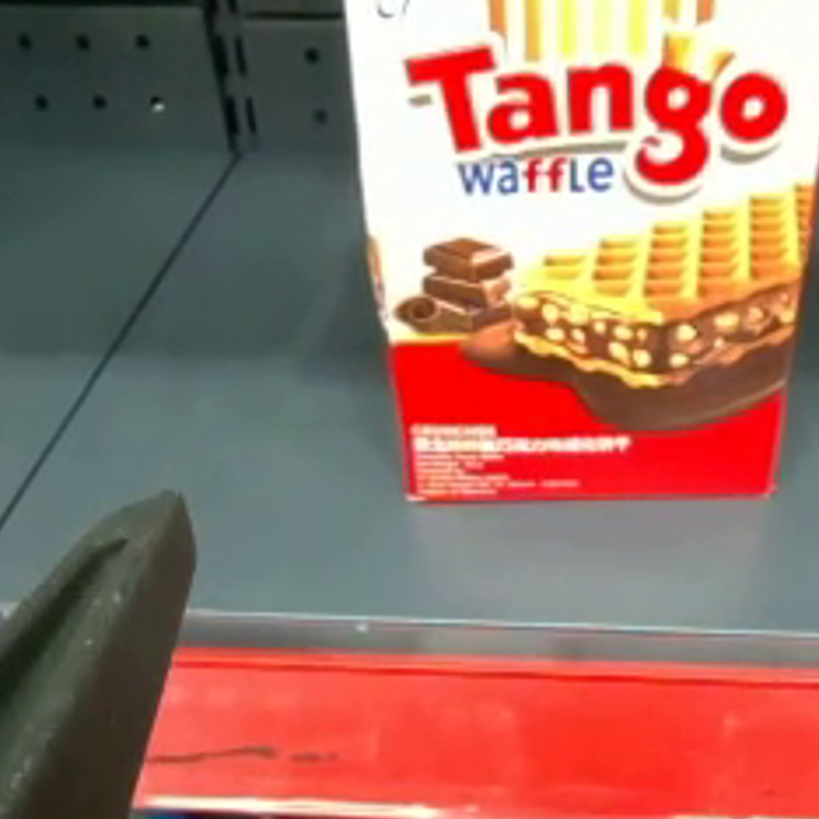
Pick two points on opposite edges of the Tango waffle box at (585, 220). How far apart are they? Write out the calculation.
Actual size ≈ 9.4 cm
Edge pixels: (369, 220), (810, 220)
Size in pixels = 810 − 369 = 441 px
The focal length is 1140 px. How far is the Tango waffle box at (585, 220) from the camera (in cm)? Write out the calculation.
Distance = focal length × actual size / size in pixels = 1140 × 9.4 / 441 = 24.3 cm
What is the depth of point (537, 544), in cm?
27.4
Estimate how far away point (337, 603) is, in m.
0.258
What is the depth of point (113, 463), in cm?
30.1
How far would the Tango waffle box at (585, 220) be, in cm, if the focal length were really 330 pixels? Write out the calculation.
Distance = focal length × actual size / size in pixels = 330 × 9.4 / 441 = 7.0 cm
